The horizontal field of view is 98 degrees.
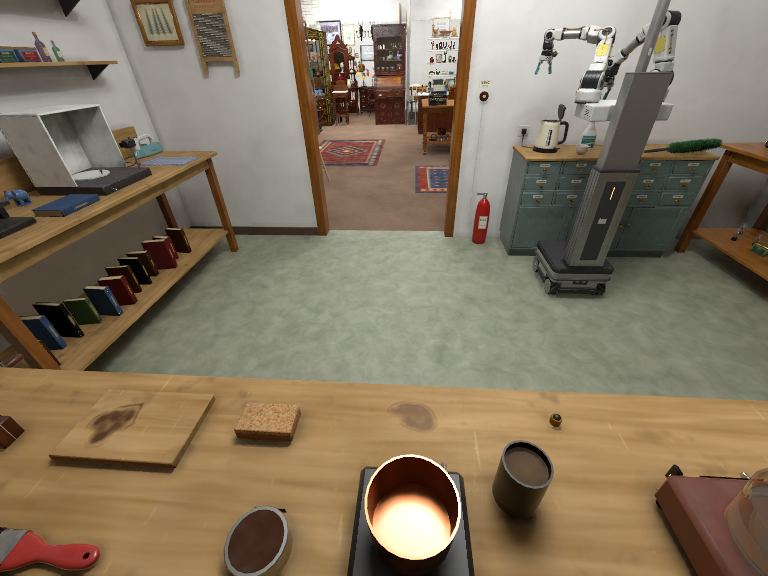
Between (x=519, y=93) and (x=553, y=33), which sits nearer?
(x=553, y=33)

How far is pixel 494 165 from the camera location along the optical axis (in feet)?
9.530

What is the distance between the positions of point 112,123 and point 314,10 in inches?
371.44

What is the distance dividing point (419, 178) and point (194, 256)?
328.0 cm

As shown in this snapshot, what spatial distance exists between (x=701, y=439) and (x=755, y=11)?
324.3 centimetres

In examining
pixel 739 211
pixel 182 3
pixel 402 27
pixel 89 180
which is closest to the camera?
pixel 89 180

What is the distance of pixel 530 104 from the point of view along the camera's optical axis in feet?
8.620

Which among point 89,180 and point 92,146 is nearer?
point 89,180

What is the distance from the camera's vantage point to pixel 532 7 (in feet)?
7.555

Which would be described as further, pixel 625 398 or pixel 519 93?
pixel 519 93

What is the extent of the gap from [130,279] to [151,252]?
298 millimetres

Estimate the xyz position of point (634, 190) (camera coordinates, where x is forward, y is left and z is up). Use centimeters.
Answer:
(254.8, -189.3, 73.7)

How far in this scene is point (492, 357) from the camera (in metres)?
1.986

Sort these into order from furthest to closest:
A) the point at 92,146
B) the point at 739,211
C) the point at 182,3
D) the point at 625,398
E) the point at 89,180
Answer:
1. the point at 739,211
2. the point at 182,3
3. the point at 92,146
4. the point at 89,180
5. the point at 625,398

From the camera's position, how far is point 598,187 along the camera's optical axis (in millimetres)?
2001

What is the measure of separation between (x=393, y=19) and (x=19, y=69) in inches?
393.47

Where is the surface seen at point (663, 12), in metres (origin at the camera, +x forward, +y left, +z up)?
(1.625, -1.348, 1.328)

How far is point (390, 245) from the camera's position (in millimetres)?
3188

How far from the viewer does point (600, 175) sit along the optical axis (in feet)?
6.422

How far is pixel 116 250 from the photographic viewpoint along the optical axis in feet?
8.521

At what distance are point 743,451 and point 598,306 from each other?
195.2cm

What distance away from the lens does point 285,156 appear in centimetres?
299.6

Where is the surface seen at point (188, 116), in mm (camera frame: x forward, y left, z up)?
(2868, 1663, 1459)
